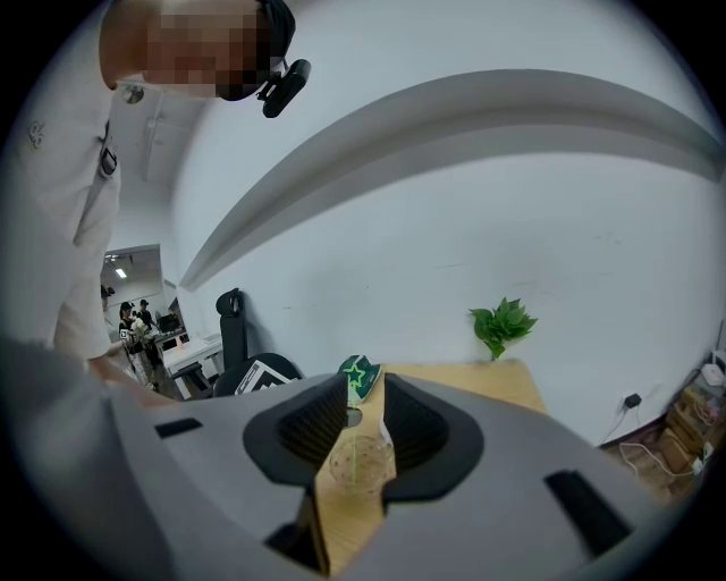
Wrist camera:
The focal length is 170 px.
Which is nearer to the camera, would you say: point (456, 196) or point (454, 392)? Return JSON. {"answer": "point (454, 392)"}
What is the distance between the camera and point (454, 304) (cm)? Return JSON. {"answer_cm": 47.6}
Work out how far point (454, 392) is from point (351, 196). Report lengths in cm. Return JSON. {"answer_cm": 60.8}
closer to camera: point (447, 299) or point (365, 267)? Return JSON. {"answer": "point (447, 299)"}
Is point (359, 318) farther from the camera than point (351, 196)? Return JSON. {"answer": true}
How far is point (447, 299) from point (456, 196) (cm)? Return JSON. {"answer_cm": 29.7}
